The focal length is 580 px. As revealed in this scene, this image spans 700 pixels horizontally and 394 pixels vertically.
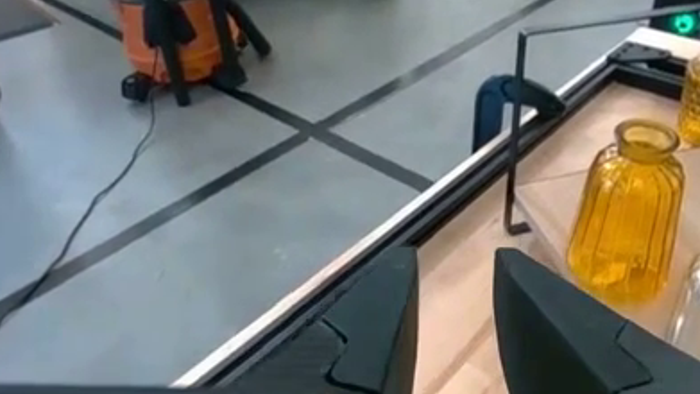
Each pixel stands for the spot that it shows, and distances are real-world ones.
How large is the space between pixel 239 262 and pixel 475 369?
1.41 m

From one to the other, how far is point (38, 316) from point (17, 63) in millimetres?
1864

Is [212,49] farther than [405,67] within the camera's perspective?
No

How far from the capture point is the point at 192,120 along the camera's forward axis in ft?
7.95

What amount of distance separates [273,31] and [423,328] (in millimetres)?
2915

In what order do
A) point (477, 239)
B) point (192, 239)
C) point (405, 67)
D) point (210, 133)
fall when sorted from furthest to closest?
point (405, 67) → point (210, 133) → point (192, 239) → point (477, 239)

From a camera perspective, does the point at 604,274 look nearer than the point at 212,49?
Yes

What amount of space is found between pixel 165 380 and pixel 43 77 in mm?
1999

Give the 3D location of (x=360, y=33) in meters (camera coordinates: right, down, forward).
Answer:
(0.062, -0.865, 3.041)

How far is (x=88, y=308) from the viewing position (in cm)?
165.3

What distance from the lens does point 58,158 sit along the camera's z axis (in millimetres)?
2279

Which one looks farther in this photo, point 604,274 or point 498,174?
point 498,174

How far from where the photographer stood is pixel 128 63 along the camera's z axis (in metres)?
2.90

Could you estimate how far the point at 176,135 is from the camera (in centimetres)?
234.0

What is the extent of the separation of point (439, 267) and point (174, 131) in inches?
81.58

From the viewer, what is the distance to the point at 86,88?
8.920 feet

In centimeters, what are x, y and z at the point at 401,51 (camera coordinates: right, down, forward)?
(26.0, -71.9, 282.3)

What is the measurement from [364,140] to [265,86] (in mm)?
657

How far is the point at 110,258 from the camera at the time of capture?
1801mm

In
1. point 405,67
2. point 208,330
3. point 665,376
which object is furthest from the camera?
point 405,67

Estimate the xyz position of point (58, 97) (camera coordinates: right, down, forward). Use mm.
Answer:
(-1277, -441, 2675)

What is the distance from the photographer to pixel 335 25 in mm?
3127

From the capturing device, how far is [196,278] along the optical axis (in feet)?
5.59
